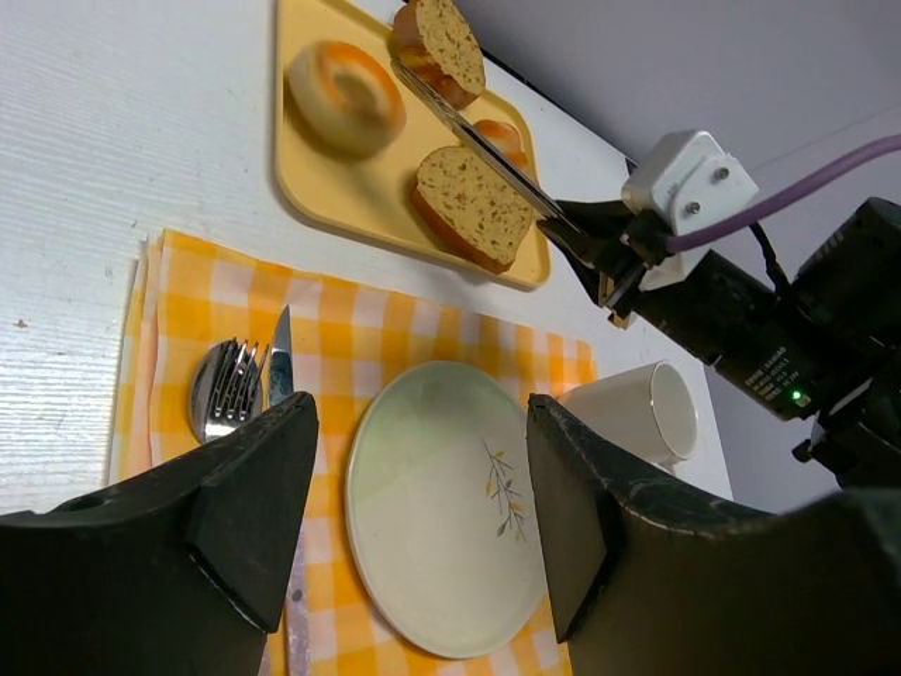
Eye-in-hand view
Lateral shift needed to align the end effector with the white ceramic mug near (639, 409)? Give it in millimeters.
For the white ceramic mug near (639, 409): 165 mm to the right.
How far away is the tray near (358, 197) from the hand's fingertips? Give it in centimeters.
It's 32.0 cm.
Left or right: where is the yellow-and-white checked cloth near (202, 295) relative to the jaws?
Hmm, left.
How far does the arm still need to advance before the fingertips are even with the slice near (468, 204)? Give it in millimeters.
Something like 309 mm.
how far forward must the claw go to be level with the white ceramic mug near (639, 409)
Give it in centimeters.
Something like 16.0 cm.
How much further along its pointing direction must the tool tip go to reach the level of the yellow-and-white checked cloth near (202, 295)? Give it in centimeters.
14.4 cm along the approach axis.
